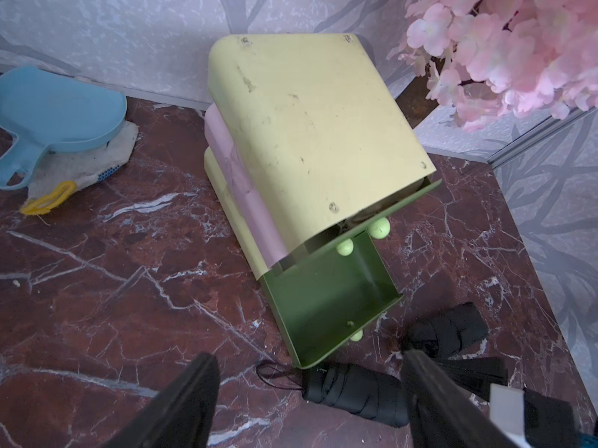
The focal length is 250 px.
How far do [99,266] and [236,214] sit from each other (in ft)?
0.60

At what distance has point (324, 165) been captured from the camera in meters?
0.22

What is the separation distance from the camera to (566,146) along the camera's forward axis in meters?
0.64

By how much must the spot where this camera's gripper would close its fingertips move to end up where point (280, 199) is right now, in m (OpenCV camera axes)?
(-0.020, -0.070, 0.121)

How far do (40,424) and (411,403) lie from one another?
0.38 m

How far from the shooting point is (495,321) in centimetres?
52.7

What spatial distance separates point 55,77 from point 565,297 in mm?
1165

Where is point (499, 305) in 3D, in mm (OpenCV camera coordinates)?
(452, 173, 546)

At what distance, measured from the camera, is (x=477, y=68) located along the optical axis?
0.23 meters

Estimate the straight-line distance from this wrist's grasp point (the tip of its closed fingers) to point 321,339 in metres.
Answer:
0.31

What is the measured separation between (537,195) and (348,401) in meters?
0.78

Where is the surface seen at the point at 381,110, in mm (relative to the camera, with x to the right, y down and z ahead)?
(92, -119, 274)

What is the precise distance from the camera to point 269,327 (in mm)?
374

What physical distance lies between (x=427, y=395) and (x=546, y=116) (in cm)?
91.5

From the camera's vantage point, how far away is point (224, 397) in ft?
1.07

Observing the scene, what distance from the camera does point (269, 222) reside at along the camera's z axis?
270 mm

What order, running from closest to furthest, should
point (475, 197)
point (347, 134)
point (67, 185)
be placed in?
point (347, 134), point (67, 185), point (475, 197)

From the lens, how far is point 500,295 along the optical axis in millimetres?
562

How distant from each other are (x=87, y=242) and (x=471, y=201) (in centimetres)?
80.7

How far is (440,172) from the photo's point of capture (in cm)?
65.2

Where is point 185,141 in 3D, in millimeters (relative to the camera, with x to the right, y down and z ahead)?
(-194, -133, 440)

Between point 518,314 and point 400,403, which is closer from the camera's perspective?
point 400,403

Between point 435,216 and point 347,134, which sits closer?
point 347,134

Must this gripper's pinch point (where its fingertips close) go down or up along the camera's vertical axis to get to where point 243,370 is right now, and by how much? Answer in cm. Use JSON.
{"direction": "down", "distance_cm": 13.6}

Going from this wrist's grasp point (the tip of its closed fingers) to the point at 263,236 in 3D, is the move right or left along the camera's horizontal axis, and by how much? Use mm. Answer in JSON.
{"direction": "left", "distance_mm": 43}

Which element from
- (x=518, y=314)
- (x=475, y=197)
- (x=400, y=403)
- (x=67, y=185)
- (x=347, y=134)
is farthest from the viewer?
(x=475, y=197)

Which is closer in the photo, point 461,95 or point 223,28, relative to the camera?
point 461,95
